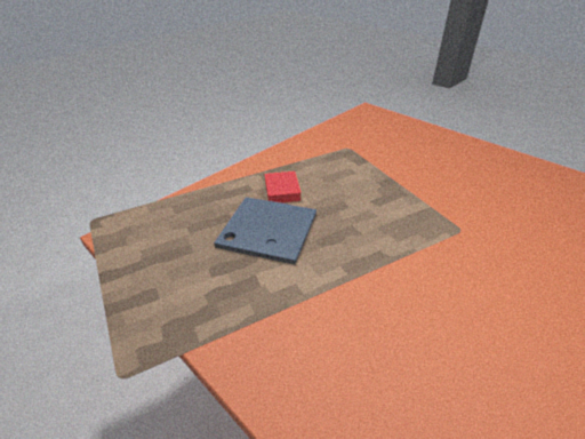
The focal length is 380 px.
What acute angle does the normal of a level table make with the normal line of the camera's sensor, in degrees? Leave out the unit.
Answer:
51
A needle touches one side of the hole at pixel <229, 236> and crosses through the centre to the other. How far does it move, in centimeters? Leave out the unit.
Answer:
2.6
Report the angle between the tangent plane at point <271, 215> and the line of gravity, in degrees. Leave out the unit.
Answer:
90
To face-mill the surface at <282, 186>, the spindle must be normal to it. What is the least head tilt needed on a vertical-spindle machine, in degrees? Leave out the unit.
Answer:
0
